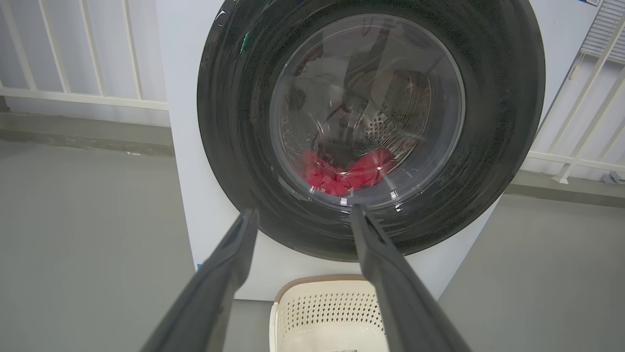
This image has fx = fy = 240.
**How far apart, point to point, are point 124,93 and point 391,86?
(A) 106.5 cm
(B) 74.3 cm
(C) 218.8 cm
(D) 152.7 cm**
(A)

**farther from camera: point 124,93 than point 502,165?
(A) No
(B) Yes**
(B)

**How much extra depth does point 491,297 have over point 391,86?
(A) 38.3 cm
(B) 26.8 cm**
(B)

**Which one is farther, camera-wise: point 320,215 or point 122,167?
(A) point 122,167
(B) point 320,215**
(A)

